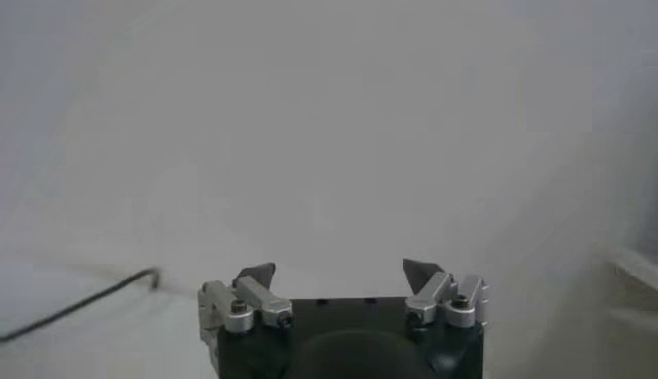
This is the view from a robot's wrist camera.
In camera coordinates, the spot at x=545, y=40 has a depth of 34.5 centimetres.
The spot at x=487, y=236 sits 40.9 centimetres from the camera.
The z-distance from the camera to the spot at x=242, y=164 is 42.4 centimetres.
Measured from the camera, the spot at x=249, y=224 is 44.7 centimetres away.
